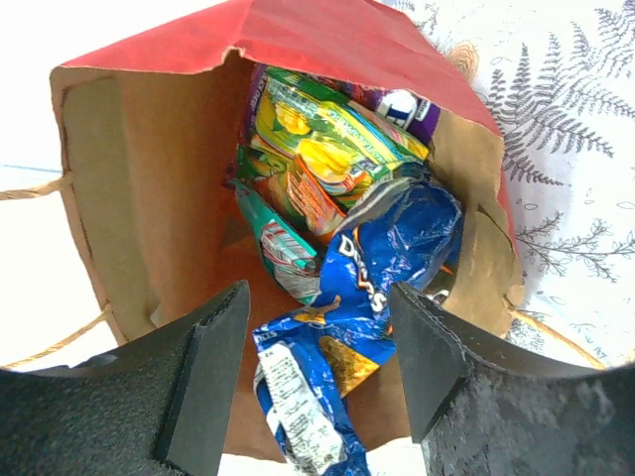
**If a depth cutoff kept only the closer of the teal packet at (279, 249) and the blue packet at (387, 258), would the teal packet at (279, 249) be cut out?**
yes

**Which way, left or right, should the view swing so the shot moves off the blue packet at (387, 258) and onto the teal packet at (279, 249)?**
left

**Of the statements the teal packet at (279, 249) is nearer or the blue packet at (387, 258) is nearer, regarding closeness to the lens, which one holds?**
the blue packet is nearer

